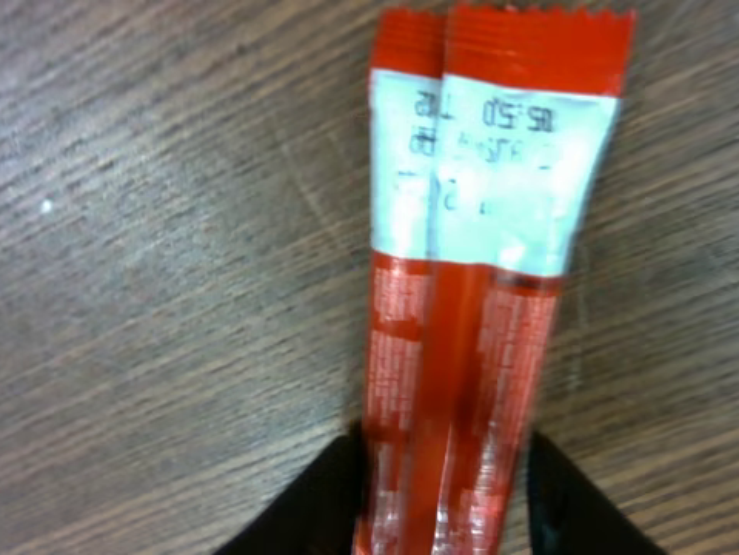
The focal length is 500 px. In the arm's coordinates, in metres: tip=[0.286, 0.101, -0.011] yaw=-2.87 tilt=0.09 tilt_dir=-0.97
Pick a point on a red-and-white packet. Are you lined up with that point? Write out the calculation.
Red-and-white packet: pixel (408, 48)
Where the gripper would land: (442, 459)
Error right in the image ≈ -0.004 m
Error up in the image ≈ 0.072 m
Image right, in the arm's axes = (cos(yaw), sin(yaw)) = (cos(-2.87), sin(-2.87)) = (-0.963, -0.268)
Image up, in the arm's axes = (-sin(yaw), cos(yaw)) = (0.268, -0.963)
Move = error right × image right + error up × image up = -0.004 × (-0.963, -0.268) + 0.072 × (0.268, -0.963) = (0.023, -0.068) m
Goal = tip + move = (0.286, 0.101) + (0.023, -0.068) = (0.309, 0.033) m
Length of the move = √(0.023² + (-0.068)²) = 0.072 m
Lined up (within 0.02 m)? 0.072 ≥ 0.02, so no
